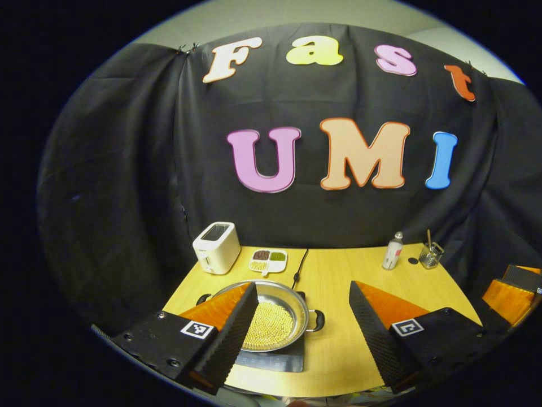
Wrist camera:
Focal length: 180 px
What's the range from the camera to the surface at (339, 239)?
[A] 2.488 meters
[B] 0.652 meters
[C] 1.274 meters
[B] 0.652 meters
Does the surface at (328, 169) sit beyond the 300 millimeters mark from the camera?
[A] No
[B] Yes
[B] Yes
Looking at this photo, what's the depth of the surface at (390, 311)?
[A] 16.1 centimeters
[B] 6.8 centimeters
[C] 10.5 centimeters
[B] 6.8 centimeters
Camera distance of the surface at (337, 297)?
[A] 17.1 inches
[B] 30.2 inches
[A] 17.1 inches
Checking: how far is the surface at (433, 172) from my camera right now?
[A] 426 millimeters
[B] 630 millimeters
[A] 426 millimeters
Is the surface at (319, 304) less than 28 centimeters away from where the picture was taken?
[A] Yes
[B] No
[B] No
